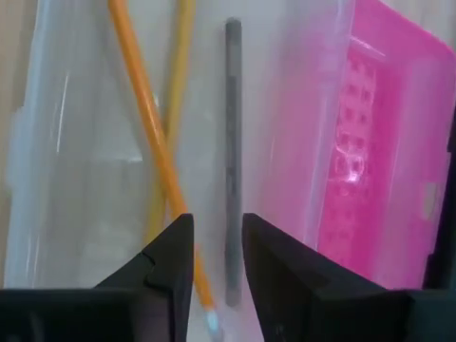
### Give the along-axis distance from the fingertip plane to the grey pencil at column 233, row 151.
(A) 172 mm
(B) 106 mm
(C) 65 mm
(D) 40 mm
(C) 65 mm

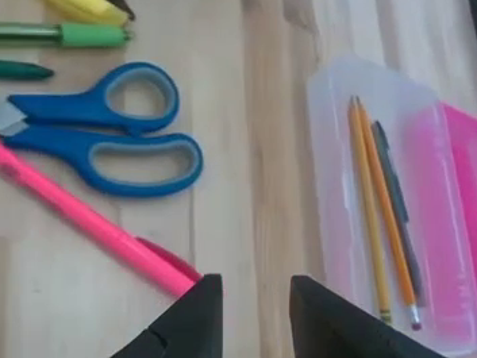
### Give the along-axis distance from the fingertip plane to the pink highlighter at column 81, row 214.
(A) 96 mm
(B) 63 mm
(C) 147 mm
(A) 96 mm

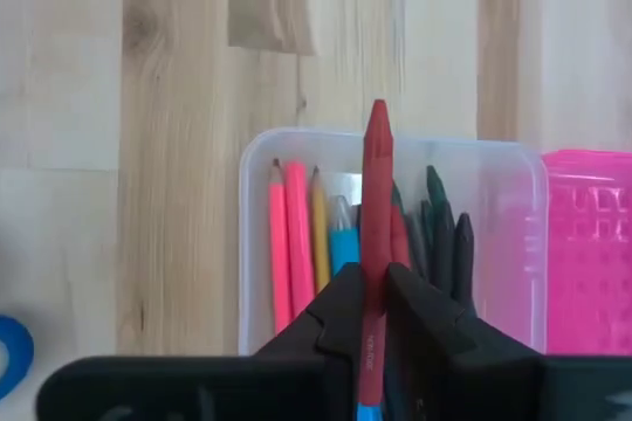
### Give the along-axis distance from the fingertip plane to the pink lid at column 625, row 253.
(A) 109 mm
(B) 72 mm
(A) 109 mm

